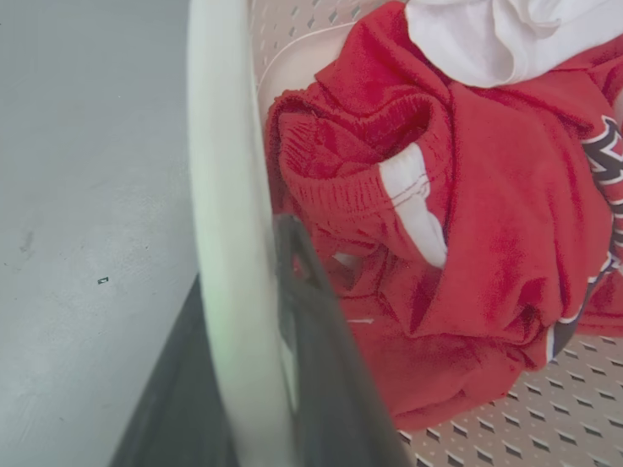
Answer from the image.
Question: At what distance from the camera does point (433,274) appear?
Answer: 22.6 cm

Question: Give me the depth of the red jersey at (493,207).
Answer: 21.1 cm

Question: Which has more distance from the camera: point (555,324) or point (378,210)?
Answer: Point (555,324)

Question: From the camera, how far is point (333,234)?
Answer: 22.8 cm

